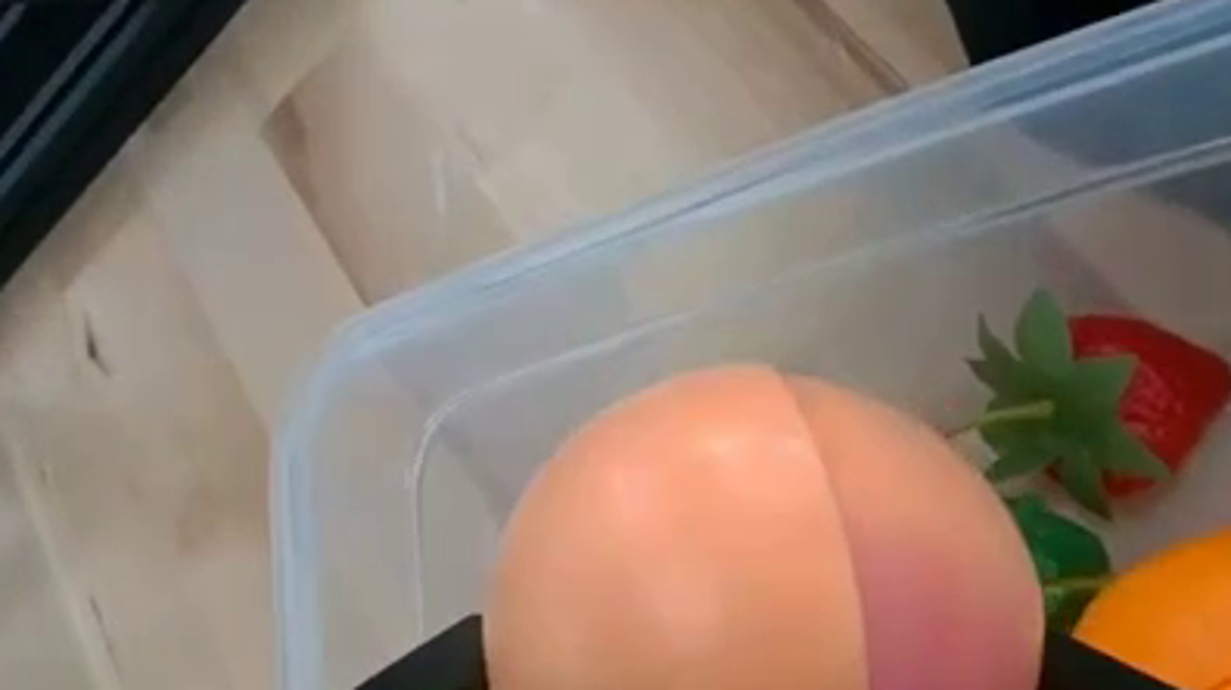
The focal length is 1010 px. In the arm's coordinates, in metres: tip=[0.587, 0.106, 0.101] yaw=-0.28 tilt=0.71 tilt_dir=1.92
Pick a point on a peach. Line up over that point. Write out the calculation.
Peach: pixel (763, 663)
Where the gripper would land: (765, 654)
Error right in the picture ≈ 0.011 m
Error up in the picture ≈ -0.001 m
Picture right, in the arm's axes = (cos(yaw), sin(yaw)) = (cos(-0.28), sin(-0.28)) = (0.961, -0.276)
Picture up, in the arm's axes = (-sin(yaw), cos(yaw)) = (0.276, 0.961)
Move = error right × picture right + error up × picture up = 0.011 × (0.961, -0.276) + (-0.001) × (0.276, 0.961) = (0.010, -0.004) m
New position = tip + move = (0.587, 0.106) + (0.010, -0.004) = (0.597, 0.102) m
Distance to move = √(0.010² + (-0.004)²) = 0.011 m
Lined up before the move (within 0.02 m)? 0.011 < 0.02, so yes
